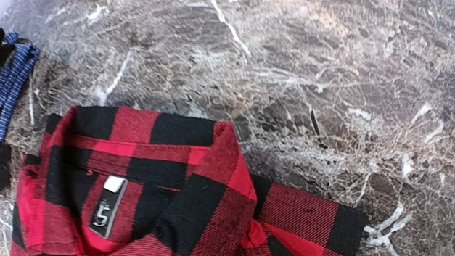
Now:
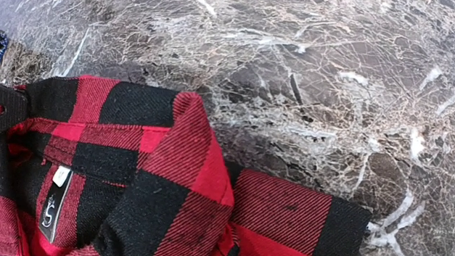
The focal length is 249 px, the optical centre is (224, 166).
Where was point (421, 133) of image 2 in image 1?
[411, 157]
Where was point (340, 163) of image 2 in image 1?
[347, 181]
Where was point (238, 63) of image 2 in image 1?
[269, 98]
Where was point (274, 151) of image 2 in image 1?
[297, 170]
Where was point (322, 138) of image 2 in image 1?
[334, 162]
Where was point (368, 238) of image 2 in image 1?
[367, 239]
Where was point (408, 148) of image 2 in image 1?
[400, 169]
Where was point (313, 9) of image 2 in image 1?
[330, 54]
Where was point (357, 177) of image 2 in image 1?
[359, 192]
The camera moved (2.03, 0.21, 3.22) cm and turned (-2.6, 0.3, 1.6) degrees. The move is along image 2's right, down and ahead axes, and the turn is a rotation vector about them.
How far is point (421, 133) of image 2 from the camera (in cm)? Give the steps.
Same point in image 1: (411, 157)
Lens distortion: too large to triangulate
Depth ≈ 9.8 cm
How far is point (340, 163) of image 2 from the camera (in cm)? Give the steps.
Same point in image 1: (347, 181)
Lens distortion: too large to triangulate
Depth ≈ 10.8 cm
